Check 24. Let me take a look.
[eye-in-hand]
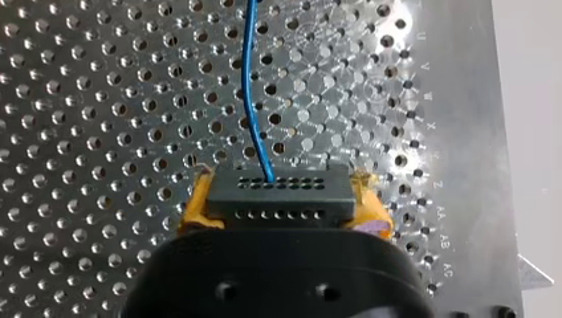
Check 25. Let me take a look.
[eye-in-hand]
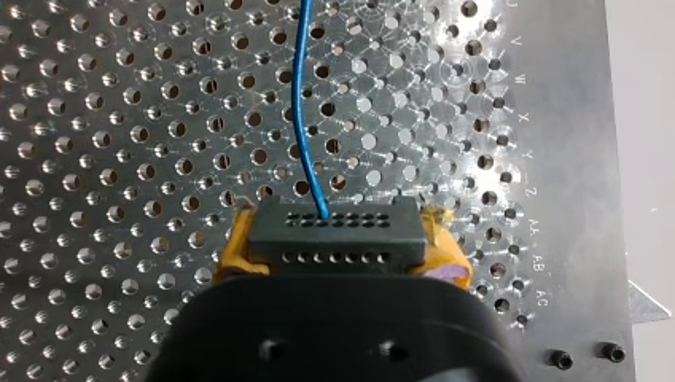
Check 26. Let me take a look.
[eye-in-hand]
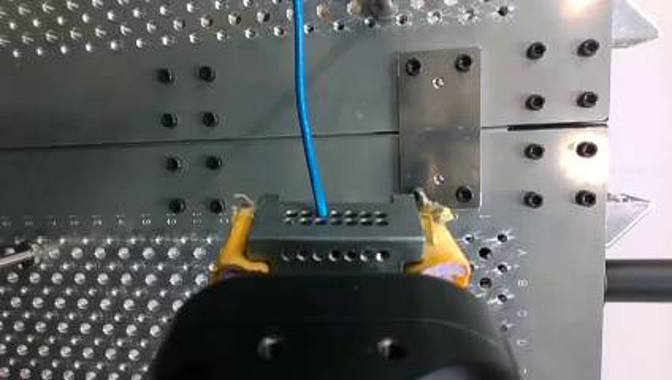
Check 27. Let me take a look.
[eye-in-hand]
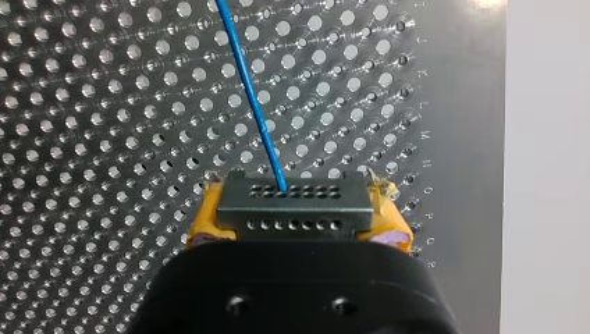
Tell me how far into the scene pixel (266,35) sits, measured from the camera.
29.0 centimetres.

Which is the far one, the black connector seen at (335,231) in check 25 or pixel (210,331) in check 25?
The black connector seen at (335,231) in check 25.

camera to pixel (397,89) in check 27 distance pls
29.7 centimetres.

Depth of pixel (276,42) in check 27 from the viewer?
29.1 centimetres.

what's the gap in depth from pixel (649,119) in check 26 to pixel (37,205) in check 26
5.0 centimetres.

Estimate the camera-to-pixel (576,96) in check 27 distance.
30.5 centimetres.

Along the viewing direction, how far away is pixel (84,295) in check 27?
35.4 centimetres.

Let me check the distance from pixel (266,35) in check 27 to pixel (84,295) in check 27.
26.0 centimetres.

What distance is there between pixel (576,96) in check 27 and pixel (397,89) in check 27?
13.2 centimetres.

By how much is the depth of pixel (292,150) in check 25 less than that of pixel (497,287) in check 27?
7.9 centimetres.

